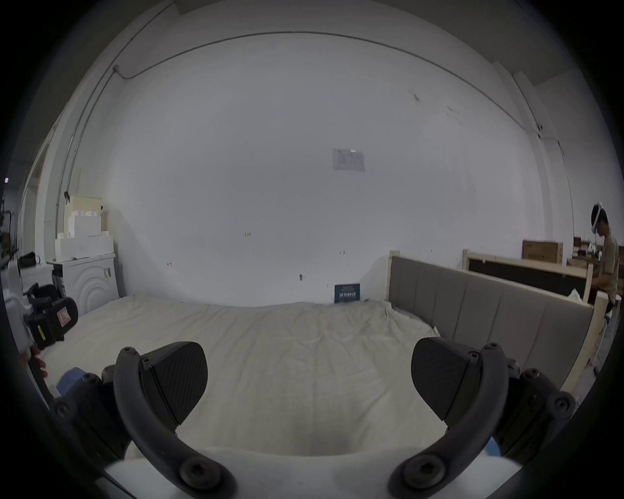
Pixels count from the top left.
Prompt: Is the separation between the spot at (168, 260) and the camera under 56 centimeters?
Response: no

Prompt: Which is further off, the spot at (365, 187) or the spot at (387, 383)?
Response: the spot at (365, 187)

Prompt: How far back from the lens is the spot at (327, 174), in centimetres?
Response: 115.3 centimeters

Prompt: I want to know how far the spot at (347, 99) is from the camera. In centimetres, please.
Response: 111.4 centimeters

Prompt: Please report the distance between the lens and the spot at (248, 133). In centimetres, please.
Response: 107.4 centimeters

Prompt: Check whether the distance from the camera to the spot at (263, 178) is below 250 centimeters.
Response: yes

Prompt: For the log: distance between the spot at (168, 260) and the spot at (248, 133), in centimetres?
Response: 108.2 centimeters

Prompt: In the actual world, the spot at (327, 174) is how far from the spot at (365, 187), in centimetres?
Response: 27.4 centimeters

